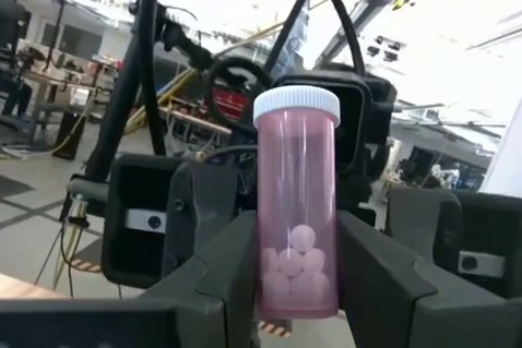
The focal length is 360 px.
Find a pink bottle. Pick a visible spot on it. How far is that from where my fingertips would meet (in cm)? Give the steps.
Where the fingertips would meet: pixel (295, 226), depth: about 11.0 cm
Pink bottle: pixel (295, 211), depth: about 9.3 cm
Ahead = object depth - fingertip depth = 9.3 - 11.0 = -1.7 cm
Right of the fingertips: about -0.2 cm
Down from the fingertips: about -0.7 cm
Straight-line distance = sqrt(ahead^2 + right^2 + down^2) = sqrt((-1.7)^2 + (-0.2)^2 + (-0.7)^2) = 1.8 cm
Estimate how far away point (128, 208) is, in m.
0.160
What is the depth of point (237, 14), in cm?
449.1
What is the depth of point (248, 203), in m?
0.146
